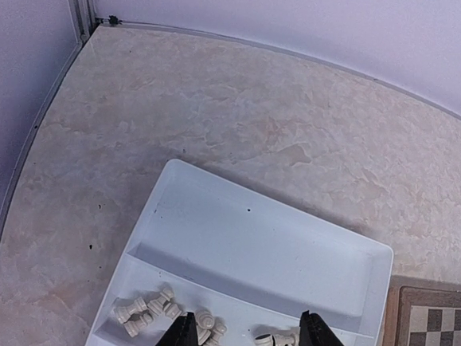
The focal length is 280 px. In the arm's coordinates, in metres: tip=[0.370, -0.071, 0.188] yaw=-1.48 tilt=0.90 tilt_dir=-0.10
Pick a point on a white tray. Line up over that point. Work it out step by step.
White tray: at (251, 236)
Spot straight below the gripper: (207, 315)
Offset right in the picture ≈ 0.047 m
Offset up in the picture ≈ 0.081 m
Picture right, in the arm's axes = (cos(yaw), sin(yaw)) = (cos(-1.48), sin(-1.48)) = (0.091, -0.996)
Picture up, in the arm's axes = (-sin(yaw), cos(yaw)) = (0.996, 0.091)
Move = offset right · picture right + offset up · picture up = 0.047 · (0.091, -0.996) + 0.081 · (0.996, 0.091) = (0.085, -0.039) m
Target = tip + move = (0.370, -0.071) + (0.085, -0.039) = (0.455, -0.110) m
Length of the move = √(0.085² + (-0.039)²) = 0.094 m
Lined up already (within 0.02 m)? 0.094 ≥ 0.02, so no
